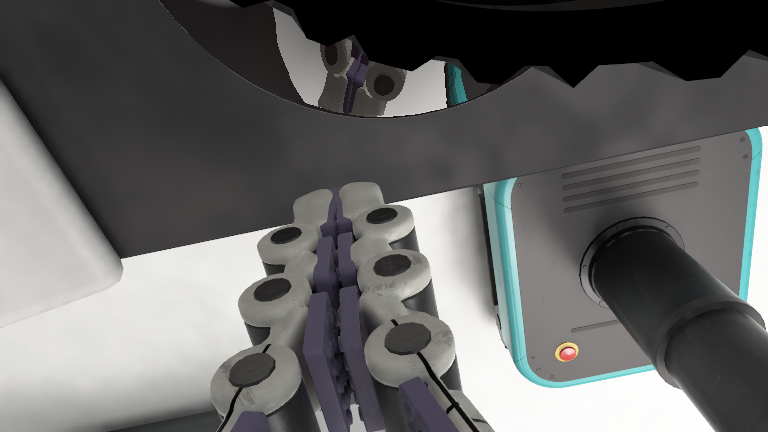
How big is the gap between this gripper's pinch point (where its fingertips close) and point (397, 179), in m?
0.068

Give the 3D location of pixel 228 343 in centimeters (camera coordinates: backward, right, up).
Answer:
(-133.7, -37.4, -30.7)

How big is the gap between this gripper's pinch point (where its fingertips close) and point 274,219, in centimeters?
7.4

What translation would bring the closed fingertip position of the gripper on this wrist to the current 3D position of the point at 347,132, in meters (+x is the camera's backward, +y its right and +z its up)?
(-0.054, -0.003, 0.039)

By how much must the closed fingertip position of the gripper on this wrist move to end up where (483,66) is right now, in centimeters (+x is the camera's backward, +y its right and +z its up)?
(12.8, 1.4, 1.4)

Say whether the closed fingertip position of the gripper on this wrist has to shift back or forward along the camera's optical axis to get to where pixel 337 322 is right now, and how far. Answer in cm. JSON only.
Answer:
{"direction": "back", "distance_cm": 2.7}

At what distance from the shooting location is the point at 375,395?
0.100 meters

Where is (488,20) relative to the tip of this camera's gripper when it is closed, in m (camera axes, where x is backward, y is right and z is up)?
(0.129, 0.014, 0.016)

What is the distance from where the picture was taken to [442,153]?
209 mm

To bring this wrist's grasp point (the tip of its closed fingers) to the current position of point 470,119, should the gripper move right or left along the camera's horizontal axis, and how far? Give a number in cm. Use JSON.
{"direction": "right", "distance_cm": 4.2}

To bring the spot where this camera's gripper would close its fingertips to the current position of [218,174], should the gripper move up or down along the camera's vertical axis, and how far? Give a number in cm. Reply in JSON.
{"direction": "up", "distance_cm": 2.4}

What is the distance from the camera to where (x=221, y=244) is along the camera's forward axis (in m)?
1.225

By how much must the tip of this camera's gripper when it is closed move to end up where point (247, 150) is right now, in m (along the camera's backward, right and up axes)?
(-0.054, -0.039, 0.032)

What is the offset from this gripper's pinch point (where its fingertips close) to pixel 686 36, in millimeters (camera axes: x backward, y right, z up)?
(130, 21, 15)

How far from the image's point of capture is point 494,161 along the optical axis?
21.1cm

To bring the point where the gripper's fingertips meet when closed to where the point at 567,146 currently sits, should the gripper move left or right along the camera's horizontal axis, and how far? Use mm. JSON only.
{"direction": "right", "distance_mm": 80}

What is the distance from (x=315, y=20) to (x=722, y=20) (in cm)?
1.5

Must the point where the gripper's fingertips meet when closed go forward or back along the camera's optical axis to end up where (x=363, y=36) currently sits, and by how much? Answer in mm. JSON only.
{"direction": "back", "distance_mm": 129}
